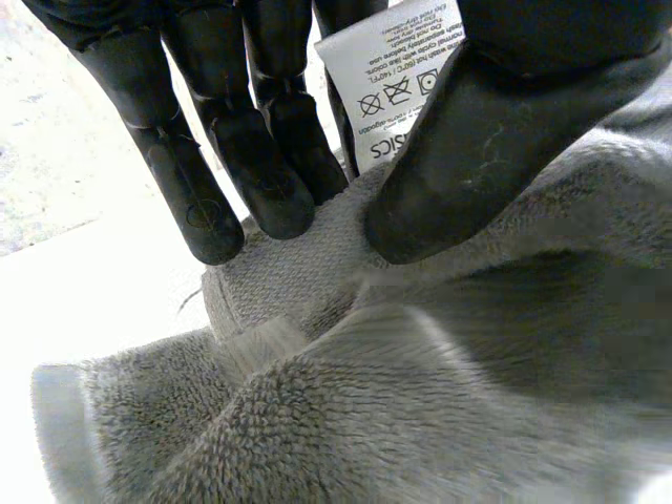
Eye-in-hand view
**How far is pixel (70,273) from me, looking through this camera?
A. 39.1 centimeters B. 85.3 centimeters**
A

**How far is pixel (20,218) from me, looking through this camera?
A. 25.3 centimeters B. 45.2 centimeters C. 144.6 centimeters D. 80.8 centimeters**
B

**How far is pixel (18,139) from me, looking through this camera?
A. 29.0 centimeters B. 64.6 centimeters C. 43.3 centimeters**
C

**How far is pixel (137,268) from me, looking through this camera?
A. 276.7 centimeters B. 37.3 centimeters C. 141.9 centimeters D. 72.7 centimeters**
B

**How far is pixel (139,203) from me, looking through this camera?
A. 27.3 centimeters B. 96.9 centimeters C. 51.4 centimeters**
C

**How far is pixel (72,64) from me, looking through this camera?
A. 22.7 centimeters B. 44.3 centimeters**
B

